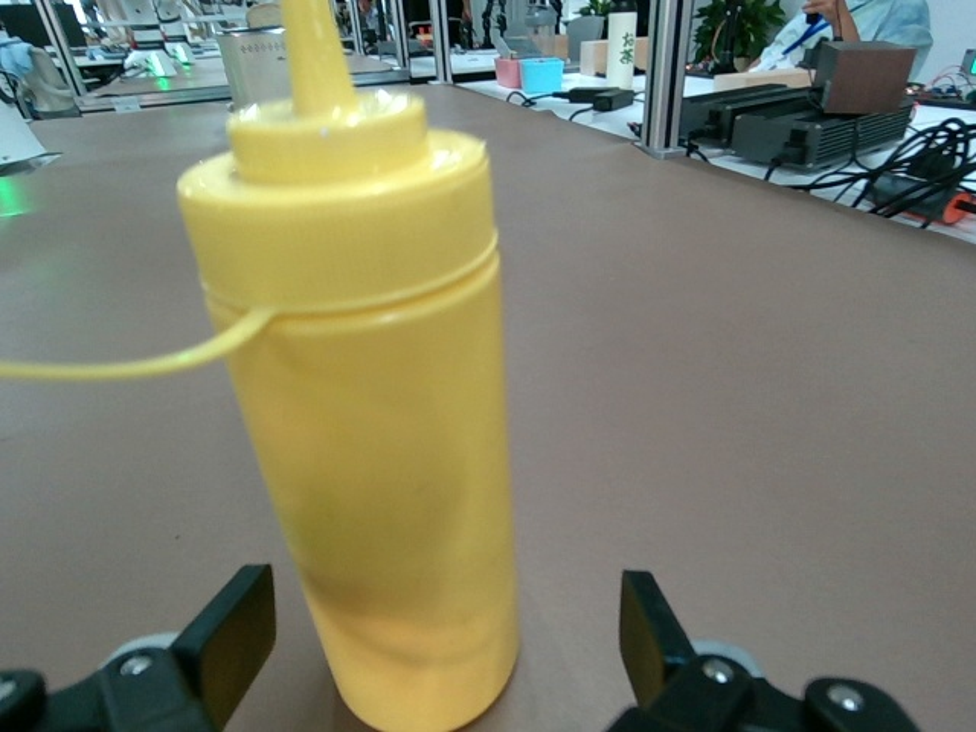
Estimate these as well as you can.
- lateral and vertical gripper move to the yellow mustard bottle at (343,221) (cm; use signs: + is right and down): (-1.3, -9.1)
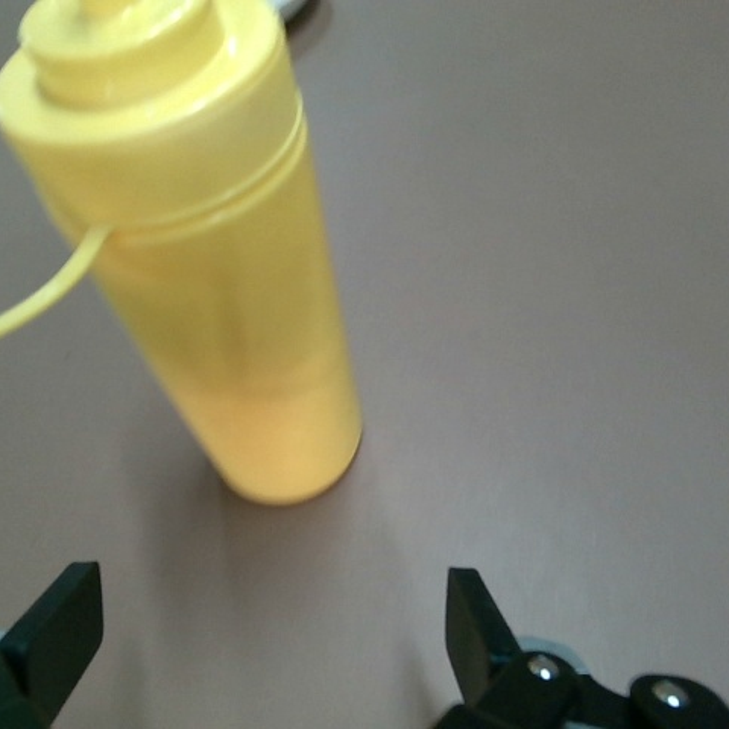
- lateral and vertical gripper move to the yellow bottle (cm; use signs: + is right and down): (-1.9, -11.0)
